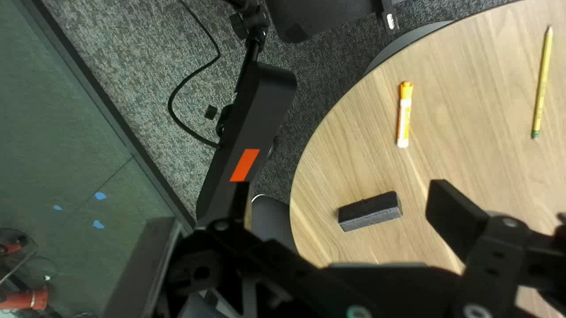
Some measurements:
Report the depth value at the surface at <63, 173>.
74.5 inches.

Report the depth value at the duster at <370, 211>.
26.3 inches.

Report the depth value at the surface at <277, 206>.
45.0 inches.

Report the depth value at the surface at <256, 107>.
9.4 inches.

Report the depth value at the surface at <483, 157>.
23.4 inches.

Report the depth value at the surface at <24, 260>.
89.6 inches.

